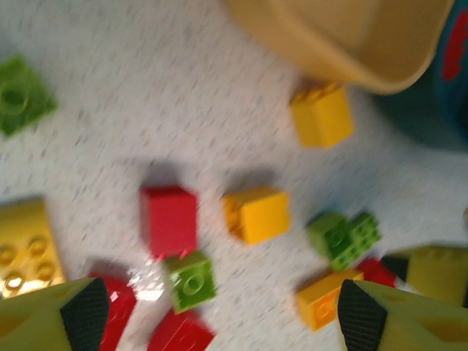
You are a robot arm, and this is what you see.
Suppose the small green lego near (191, 280) is pushed on its left side, camera view. Does it slide toward the yellow lego near (321, 116)?
Answer: Yes
If a detector's box slid from the small green lego near (191, 280) onto the yellow lego near (321, 116) by mistake, did it slide right or left?
Answer: Right
If the photo is trimmed a little at a time from the top, which of the small green lego near (191, 280) or the yellow lego near (321, 116) gets cut off first?
Answer: The yellow lego
